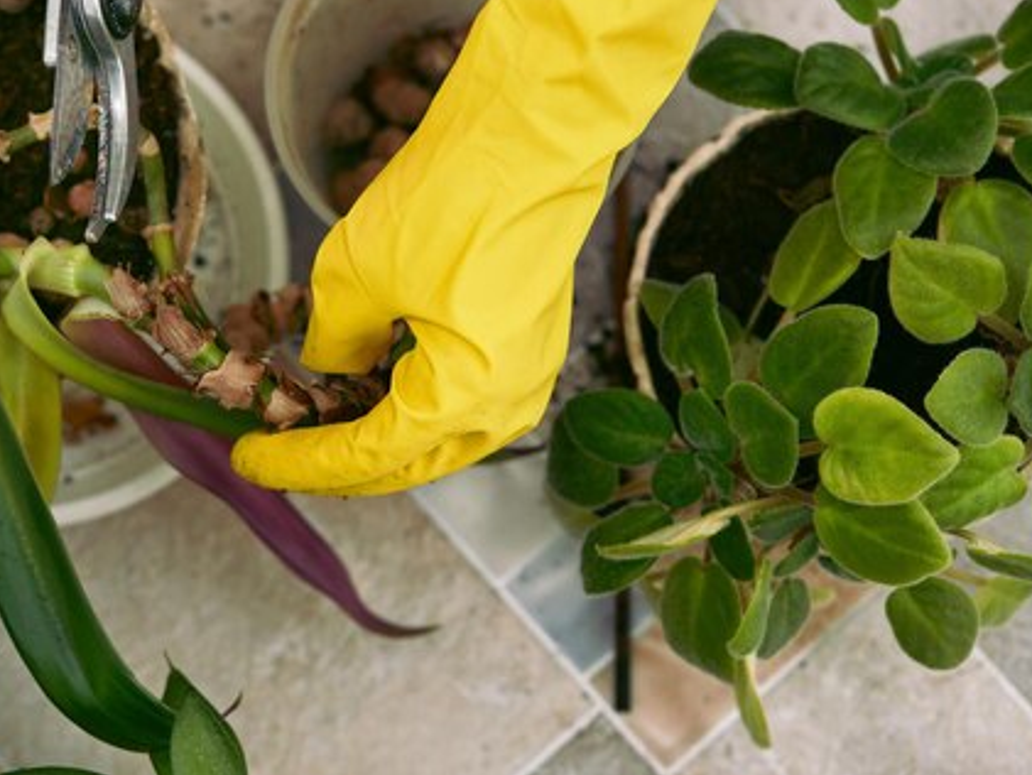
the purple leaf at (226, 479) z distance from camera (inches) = 36.0
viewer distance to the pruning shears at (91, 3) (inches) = 32.2
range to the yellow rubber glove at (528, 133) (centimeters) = 80.9
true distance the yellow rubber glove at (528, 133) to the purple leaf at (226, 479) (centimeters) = 20.3
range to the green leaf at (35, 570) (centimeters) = 82.8
